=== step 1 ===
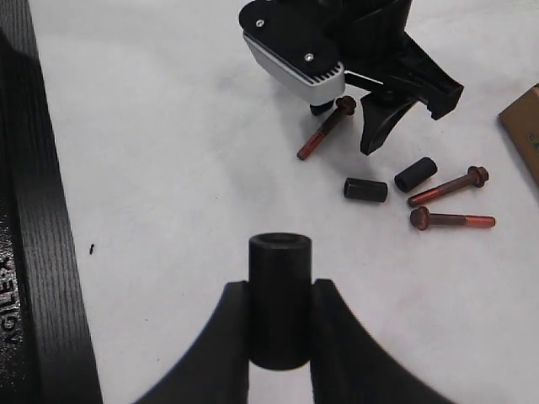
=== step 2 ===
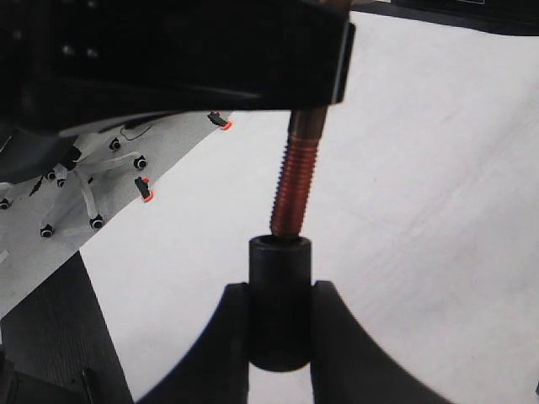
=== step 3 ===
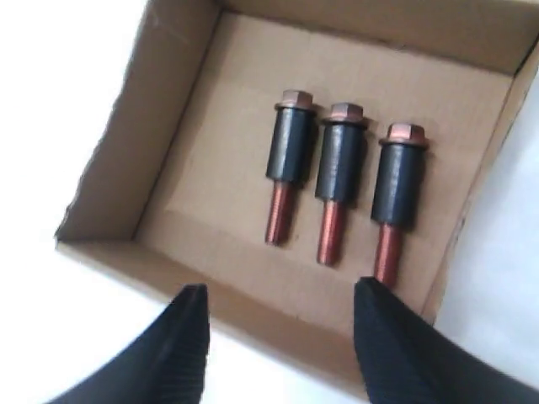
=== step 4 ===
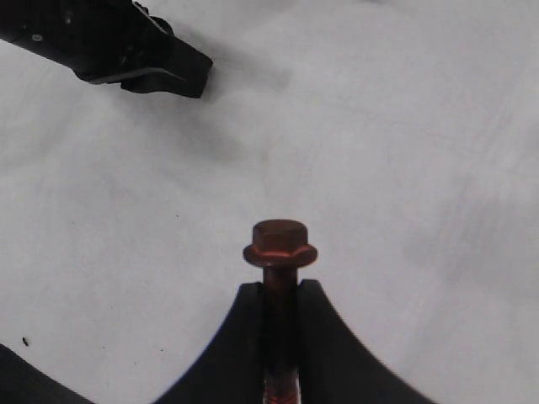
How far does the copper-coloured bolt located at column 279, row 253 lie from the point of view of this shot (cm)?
The depth of the copper-coloured bolt located at column 279, row 253 is 10.0 centimeters.
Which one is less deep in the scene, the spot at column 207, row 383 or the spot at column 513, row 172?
Between the spot at column 513, row 172 and the spot at column 207, row 383, the nearer to the camera turns out to be the spot at column 207, row 383.
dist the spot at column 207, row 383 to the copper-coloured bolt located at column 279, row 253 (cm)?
The spot at column 207, row 383 and the copper-coloured bolt located at column 279, row 253 sit about 3.6 centimeters from each other.
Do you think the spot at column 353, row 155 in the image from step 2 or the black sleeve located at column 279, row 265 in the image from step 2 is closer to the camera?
Weighing the spot at column 353, row 155 in the image from step 2 against the black sleeve located at column 279, row 265 in the image from step 2 for camera distance, the nearer is the black sleeve located at column 279, row 265 in the image from step 2.
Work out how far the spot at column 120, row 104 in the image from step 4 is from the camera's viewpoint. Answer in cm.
Along the camera's viewing axis, the spot at column 120, row 104 in the image from step 4 is 38.0 centimeters out.
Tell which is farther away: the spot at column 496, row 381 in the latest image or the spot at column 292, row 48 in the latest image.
Checking the spot at column 496, row 381 in the latest image against the spot at column 292, row 48 in the latest image, the farther from the camera turns out to be the spot at column 292, row 48 in the latest image.
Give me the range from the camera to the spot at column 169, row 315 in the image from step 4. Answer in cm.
The image puts the spot at column 169, row 315 in the image from step 4 at a depth of 33.8 centimeters.
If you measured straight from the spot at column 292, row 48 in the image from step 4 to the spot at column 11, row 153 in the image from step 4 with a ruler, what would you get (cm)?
The real-world distance between the spot at column 292, row 48 in the image from step 4 and the spot at column 11, row 153 in the image from step 4 is approximately 27.9 centimeters.
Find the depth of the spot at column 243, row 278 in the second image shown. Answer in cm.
The estimated depth of the spot at column 243, row 278 in the second image shown from the camera is 46.1 centimeters.
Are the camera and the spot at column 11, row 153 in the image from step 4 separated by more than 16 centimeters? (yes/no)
yes
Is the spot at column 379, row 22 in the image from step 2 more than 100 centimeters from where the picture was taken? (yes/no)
no
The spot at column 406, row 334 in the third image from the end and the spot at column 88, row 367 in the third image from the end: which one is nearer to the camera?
Depth-wise, of the spot at column 406, row 334 in the third image from the end and the spot at column 88, row 367 in the third image from the end, the nearer is the spot at column 406, row 334 in the third image from the end.
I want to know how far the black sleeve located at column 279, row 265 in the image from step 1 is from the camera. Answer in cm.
The distance between the camera and the black sleeve located at column 279, row 265 in the image from step 1 comes out to 10.5 centimeters.
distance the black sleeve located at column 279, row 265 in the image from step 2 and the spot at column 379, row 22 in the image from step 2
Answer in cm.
The distance from the black sleeve located at column 279, row 265 in the image from step 2 to the spot at column 379, row 22 in the image from step 2 is 61.8 centimeters.
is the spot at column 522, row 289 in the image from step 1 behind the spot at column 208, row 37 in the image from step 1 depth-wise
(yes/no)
no
